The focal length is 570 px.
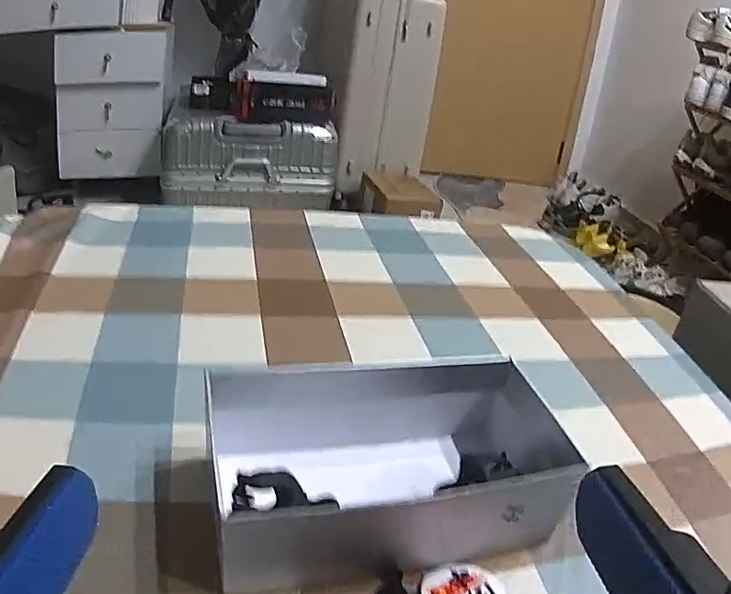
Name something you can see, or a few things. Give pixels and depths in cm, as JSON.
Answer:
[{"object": "grey open box", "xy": [394, 527], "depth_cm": 23.6}, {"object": "checked tablecloth", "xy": [168, 329], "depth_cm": 41.5}, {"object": "white badge", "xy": [459, 593], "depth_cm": 24.5}]

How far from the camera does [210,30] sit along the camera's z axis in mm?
1796

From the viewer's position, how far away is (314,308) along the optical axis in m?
0.472

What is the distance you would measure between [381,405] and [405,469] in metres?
0.042

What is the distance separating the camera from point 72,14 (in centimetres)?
130.1

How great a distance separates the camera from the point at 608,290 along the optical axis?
60.3cm

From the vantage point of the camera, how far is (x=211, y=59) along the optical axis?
1.850 metres

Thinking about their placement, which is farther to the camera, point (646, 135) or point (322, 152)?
point (646, 135)

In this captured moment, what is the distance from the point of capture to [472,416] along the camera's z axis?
35.3cm

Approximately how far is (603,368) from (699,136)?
1.455 metres

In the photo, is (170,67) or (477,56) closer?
(170,67)

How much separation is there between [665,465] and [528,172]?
229.1 cm

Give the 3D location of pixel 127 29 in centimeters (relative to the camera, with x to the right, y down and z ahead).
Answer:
(-67.3, -77.5, 139.6)

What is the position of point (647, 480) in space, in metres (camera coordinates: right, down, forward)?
(0.197, 0.125, 0.343)

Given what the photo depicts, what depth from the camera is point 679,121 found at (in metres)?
1.868

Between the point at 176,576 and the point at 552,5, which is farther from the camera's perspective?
the point at 552,5

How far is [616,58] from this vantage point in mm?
2192

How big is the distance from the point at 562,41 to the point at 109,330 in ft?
7.758
